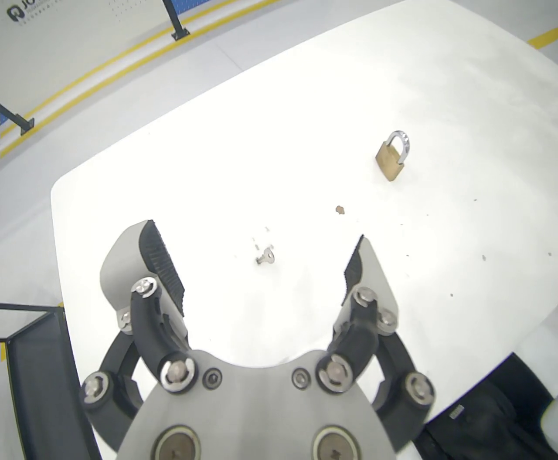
Input: Given that the brass padlock won't move, must the small silver key go left or right to reach it?
Output: right
Input: With the small silver key as the fixed target, is the brass padlock moved down or up in the image?
Output: down
